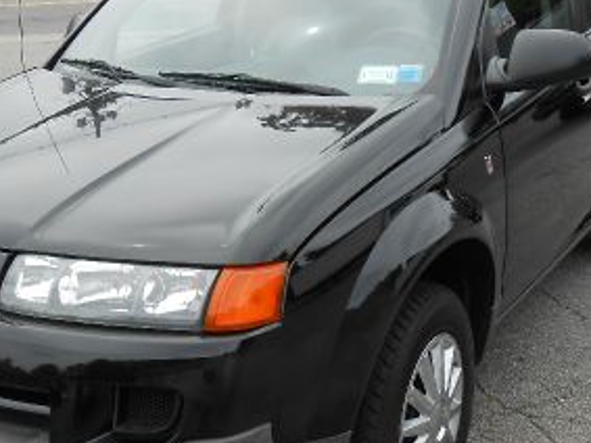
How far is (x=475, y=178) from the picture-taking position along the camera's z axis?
3.18 meters

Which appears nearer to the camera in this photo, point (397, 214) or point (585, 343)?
point (397, 214)

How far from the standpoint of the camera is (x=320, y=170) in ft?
8.71

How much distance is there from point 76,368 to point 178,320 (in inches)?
9.9

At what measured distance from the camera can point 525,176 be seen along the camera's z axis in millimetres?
3577

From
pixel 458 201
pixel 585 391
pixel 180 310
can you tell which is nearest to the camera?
pixel 180 310

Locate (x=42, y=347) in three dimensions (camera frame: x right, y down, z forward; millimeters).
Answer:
(-568, 284, 2349)

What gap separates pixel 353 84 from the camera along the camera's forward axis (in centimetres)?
334

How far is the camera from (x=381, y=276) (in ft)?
8.61

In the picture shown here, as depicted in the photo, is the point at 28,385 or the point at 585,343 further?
the point at 585,343

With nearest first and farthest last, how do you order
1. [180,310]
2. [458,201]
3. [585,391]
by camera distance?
[180,310] → [458,201] → [585,391]

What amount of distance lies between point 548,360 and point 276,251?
7.15 ft

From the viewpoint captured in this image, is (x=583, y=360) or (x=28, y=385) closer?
(x=28, y=385)

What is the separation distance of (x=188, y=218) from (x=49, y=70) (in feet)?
5.58

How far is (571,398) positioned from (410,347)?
1.45 m

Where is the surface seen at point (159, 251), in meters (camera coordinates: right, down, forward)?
(-0.31, 0.07, 2.39)

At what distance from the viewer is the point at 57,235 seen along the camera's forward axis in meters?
2.46

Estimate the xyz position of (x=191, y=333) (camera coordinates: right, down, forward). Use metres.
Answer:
(-0.23, 0.25, 2.33)

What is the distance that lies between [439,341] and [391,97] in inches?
29.5

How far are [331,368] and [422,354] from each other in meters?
0.44

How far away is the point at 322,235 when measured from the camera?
2513 mm

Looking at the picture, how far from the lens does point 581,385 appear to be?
405 centimetres

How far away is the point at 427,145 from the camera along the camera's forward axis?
2.98 metres
